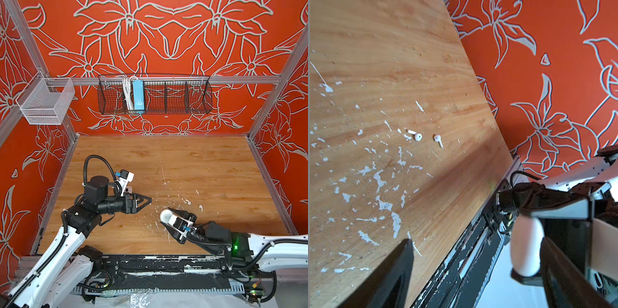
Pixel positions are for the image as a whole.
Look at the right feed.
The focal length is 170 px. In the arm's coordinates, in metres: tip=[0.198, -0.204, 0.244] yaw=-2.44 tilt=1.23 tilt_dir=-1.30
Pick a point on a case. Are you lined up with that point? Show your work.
Case: at (526, 245)
Spot straight below the gripper: (333, 259)
Error right in the picture: about 0.073 m
Error up in the picture: about 0.005 m
Picture right, in the arm's axes = (cos(yaw), sin(yaw)) = (cos(-2.44), sin(-2.44)) = (-0.764, -0.645)
Picture up, in the arm's axes = (-sin(yaw), cos(yaw)) = (0.645, -0.764)
Move = error right * picture right + error up * picture up = 0.073 * (-0.764, -0.645) + 0.005 * (0.645, -0.764) = (-0.053, -0.051) m
Goal = tip + move = (0.198, -0.204) + (-0.053, -0.051) = (0.145, -0.255) m
Distance to move = sqrt((-0.053)^2 + (-0.051)^2) = 0.074 m
Lined up (within 0.02 m)? 0.074 >= 0.02, so no
